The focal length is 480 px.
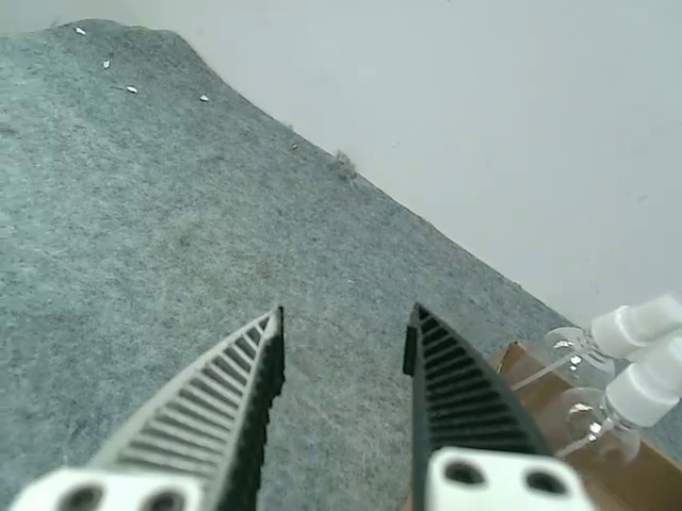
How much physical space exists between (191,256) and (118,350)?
9.8cm

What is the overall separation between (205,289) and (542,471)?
0.305m

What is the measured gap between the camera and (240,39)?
1.895ft

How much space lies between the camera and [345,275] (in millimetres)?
426

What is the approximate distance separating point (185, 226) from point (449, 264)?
26.8 centimetres

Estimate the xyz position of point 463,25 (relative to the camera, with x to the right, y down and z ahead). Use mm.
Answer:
(121, -233, 478)

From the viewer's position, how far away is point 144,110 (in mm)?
467

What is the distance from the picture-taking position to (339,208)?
0.491 meters

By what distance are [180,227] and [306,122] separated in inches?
10.25

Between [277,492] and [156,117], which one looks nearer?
[277,492]

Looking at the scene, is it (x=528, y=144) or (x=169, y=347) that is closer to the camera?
(x=169, y=347)

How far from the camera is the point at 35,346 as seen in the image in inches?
10.69

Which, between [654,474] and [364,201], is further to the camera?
[364,201]

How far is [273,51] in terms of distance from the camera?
0.568 metres

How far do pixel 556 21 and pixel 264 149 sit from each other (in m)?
0.303

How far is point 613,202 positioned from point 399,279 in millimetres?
229

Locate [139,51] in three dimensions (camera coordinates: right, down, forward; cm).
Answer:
(-22.3, -23.1, 53.4)

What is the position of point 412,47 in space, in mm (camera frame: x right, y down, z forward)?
(76, -225, 509)

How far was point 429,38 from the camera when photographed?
498 millimetres

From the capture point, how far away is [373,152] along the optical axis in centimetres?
56.4

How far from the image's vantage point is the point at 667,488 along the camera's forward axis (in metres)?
0.327
